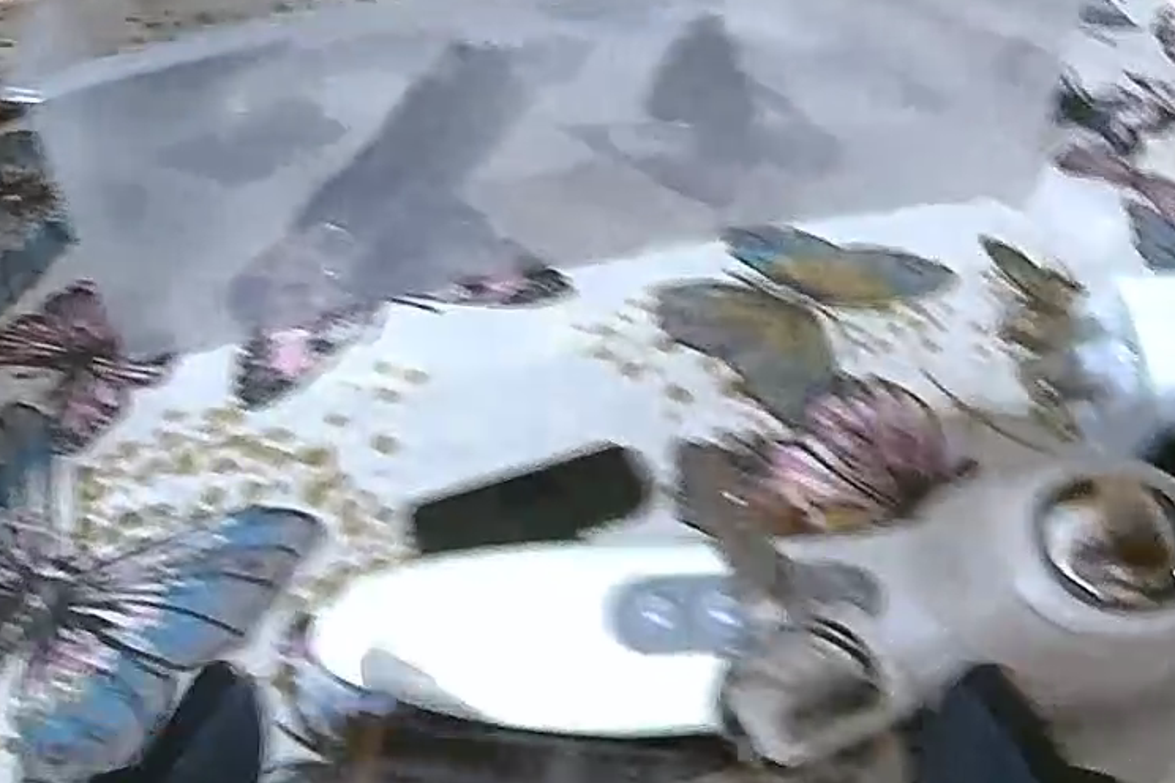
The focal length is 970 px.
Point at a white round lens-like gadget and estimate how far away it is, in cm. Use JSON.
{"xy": [1120, 573], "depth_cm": 13.4}
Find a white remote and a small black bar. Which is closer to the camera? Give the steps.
White remote: at (536, 660), depth ≈ 14.2 cm
Small black bar: at (528, 494), depth ≈ 18.1 cm
Compare the depths: 14.2 < 18.1
Closer to the camera: white remote
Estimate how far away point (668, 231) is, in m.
0.237
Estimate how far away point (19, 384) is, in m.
0.196
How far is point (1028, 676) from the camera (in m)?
0.130
